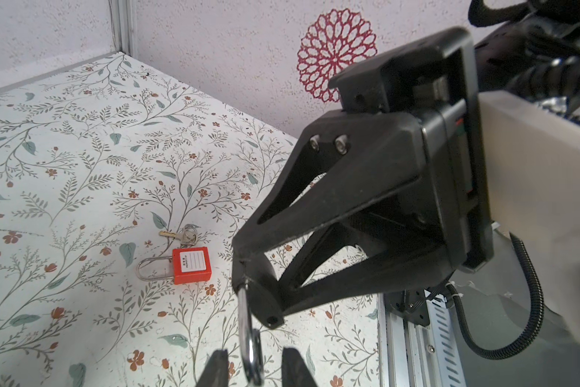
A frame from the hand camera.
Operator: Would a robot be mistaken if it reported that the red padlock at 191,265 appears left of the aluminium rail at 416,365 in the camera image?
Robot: No.
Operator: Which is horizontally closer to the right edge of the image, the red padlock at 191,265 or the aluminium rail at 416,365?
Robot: The aluminium rail.
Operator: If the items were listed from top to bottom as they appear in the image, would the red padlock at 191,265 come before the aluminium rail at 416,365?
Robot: Yes.
